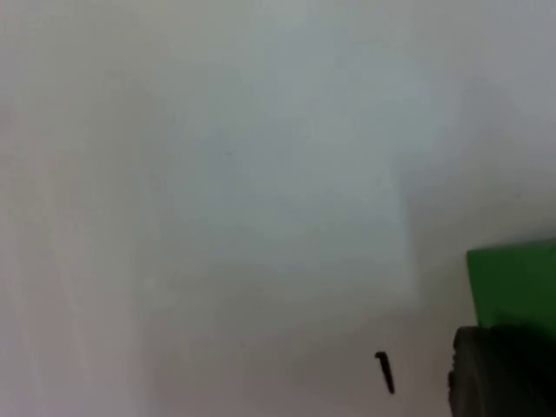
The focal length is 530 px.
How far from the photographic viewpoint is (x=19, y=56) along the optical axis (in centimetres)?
12.4

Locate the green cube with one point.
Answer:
(512, 287)

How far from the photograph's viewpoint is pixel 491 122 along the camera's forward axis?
149 millimetres

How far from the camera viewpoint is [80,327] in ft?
0.39

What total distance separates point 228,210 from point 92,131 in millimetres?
37

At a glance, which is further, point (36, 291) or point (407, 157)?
point (407, 157)

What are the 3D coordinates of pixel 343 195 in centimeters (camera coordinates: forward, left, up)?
(13.7, -1.6, 0.6)

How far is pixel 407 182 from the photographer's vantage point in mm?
141

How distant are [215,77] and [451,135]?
65 millimetres

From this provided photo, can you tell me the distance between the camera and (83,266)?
0.12 meters

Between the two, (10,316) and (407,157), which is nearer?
(10,316)

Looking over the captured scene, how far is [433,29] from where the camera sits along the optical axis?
148mm

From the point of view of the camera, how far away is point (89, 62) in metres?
0.13

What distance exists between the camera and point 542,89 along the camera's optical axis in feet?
0.50

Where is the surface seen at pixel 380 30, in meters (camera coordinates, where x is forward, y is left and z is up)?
(0.145, -0.027, 0.050)

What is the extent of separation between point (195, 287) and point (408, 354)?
0.06 meters

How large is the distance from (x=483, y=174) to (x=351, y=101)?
42mm
